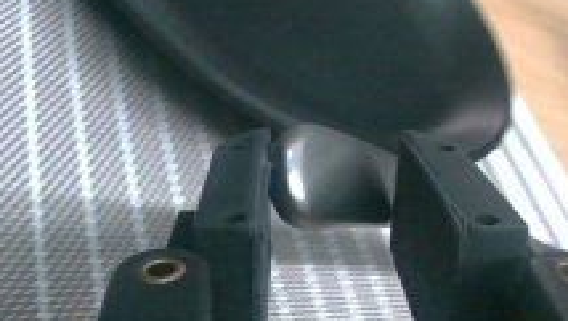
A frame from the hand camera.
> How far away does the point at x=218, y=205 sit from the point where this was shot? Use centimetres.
8.3
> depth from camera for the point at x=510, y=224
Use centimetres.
7.7
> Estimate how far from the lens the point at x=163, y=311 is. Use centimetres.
6.4
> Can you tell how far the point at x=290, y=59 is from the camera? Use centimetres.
21.7
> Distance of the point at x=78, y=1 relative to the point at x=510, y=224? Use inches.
6.3
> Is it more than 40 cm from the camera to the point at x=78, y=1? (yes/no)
no
